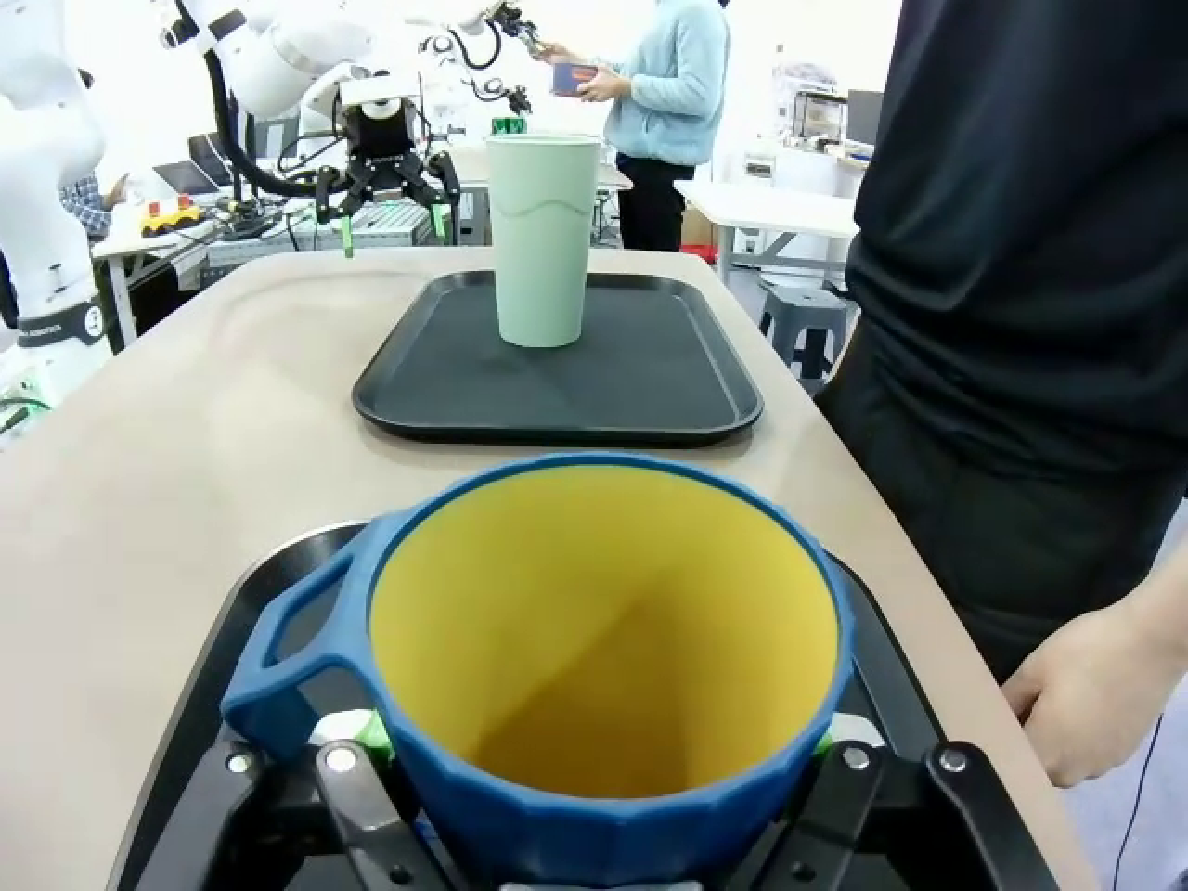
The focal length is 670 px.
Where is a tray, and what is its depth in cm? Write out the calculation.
Pixel: (654, 379)
Opposite edges: (376, 355), (742, 363)
Size in the image = √((742 - 376)² + (363 - 355)²) = 366 px
Physical size ≈ 26.7 cm
Distance from the camera = focal length · physical size / size in the image = 670 · 26.7 / 366 = 48.9 cm
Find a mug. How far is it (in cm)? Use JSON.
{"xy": [596, 645], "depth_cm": 14.5}
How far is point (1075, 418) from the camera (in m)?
0.278
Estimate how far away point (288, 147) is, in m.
2.133
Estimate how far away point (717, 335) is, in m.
0.538
